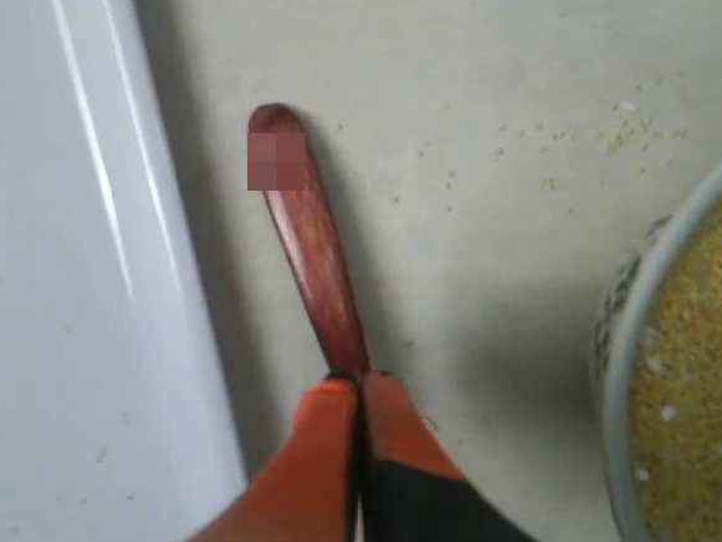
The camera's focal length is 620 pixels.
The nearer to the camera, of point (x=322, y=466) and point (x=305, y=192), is point (x=322, y=466).
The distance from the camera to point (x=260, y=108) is 146 millimetres.
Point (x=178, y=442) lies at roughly 155 millimetres from the camera.
